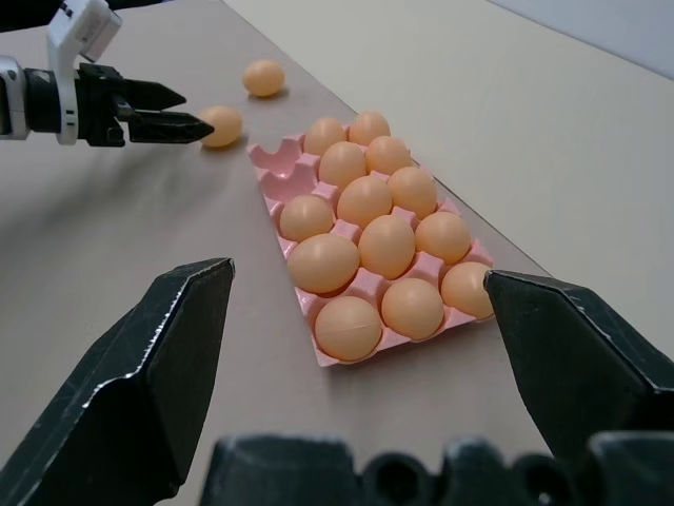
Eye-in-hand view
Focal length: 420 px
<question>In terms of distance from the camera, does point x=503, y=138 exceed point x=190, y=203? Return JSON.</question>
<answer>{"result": true}</answer>
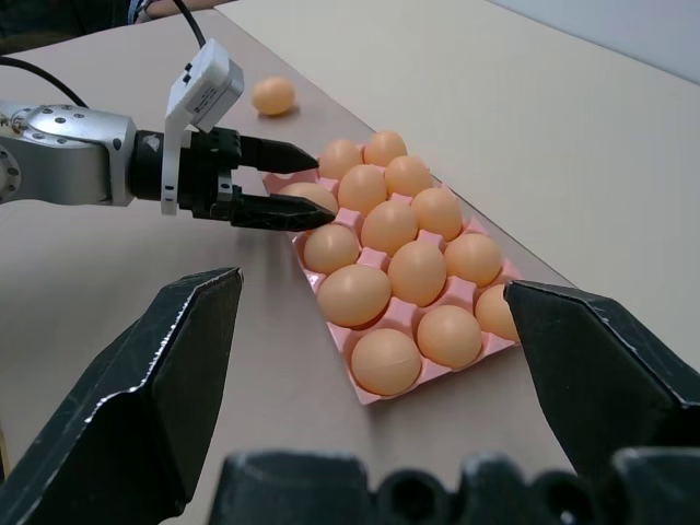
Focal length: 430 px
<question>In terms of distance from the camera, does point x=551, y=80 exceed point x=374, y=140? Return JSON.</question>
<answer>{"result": true}</answer>
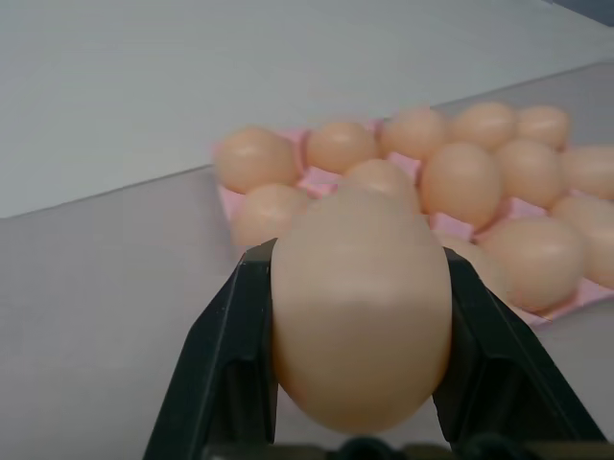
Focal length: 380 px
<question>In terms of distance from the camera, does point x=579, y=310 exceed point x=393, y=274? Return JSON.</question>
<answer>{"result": true}</answer>
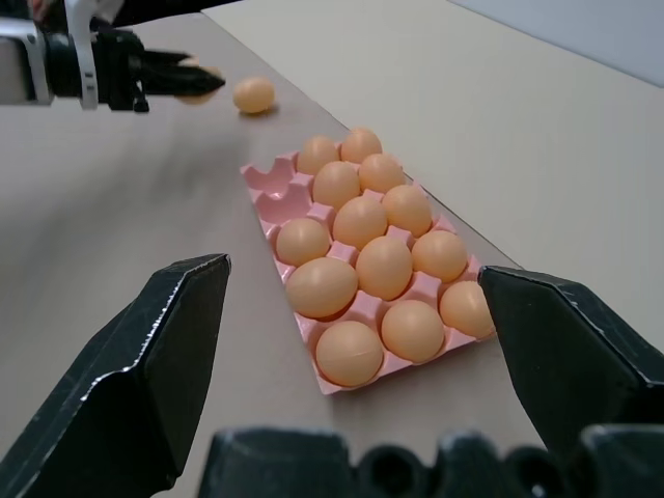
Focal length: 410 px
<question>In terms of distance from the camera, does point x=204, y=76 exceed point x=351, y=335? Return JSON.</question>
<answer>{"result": true}</answer>
